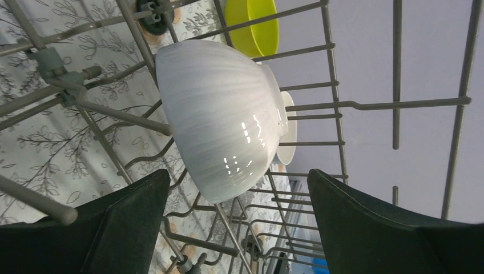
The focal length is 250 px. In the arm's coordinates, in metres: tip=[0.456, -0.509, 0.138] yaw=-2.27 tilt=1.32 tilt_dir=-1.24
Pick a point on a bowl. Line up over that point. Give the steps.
Bowl: pixel (224, 111)
Where the gripper would land: (239, 170)
Gap right in the picture ≈ -0.021 m
Gap up in the picture ≈ 0.032 m
Picture right, in the arm's axes = (cos(yaw), sin(yaw)) = (cos(-2.27), sin(-2.27)) = (-0.644, -0.765)
Picture up, in the arm's axes = (-sin(yaw), cos(yaw)) = (0.765, -0.644)
Move = gap right × picture right + gap up × picture up = -0.021 × (-0.644, -0.765) + 0.032 × (0.765, -0.644) = (0.038, -0.005) m
New position = tip + move = (0.456, -0.509) + (0.038, -0.005) = (0.494, -0.514) m
Distance to move = √(0.038² + (-0.005)²) = 0.038 m
Lined up to begin with (within 0.02 m)? 0.038 ≥ 0.02, so no
